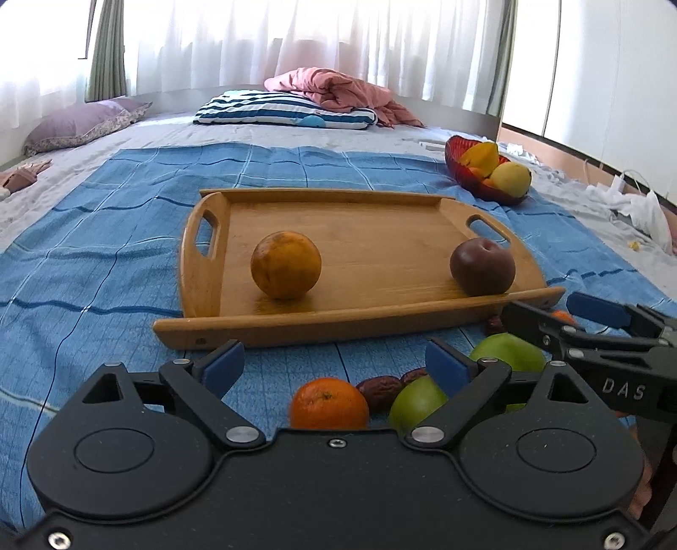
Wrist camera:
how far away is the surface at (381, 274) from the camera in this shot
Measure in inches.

That's 11.7 inches.

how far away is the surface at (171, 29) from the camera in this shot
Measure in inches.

That's 44.8 inches.

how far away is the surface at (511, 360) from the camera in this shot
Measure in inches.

That's 6.4 inches.

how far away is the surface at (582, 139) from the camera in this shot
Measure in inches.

That's 40.3 inches.

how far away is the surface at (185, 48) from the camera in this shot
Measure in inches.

That's 48.8 inches.

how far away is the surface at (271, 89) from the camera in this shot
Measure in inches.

That's 50.3 inches.

